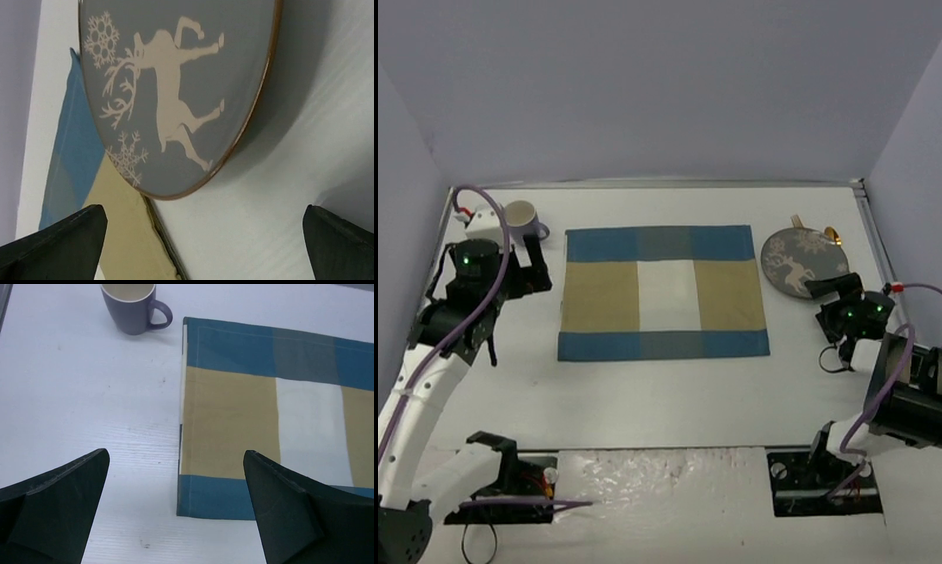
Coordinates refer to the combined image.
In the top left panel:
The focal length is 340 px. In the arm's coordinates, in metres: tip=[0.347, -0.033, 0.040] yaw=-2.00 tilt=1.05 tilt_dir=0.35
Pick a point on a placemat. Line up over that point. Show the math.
Placemat: at (121, 279)
Spot straight below the gripper: (261, 196)
Offset right in the image ~ -0.171 m
Offset up in the image ~ -0.119 m
Image right, in the arm's axes = (cos(yaw), sin(yaw)) = (cos(-2.00), sin(-2.00)) = (-0.416, -0.909)
Image up, in the arm's axes = (-sin(yaw), cos(yaw)) = (0.909, -0.416)
Move = offset right * image right + offset up * image up = -0.171 * (-0.416, -0.909) + (-0.119) * (0.909, -0.416) = (-0.037, 0.205) m
Goal = tip + move = (0.347, -0.033) + (-0.037, 0.205) = (0.310, 0.172) m
Length of the move = sqrt((-0.037)**2 + 0.205**2) = 0.208 m
Lined up before the move (within 0.02 m)? 0.208 >= 0.02, so no
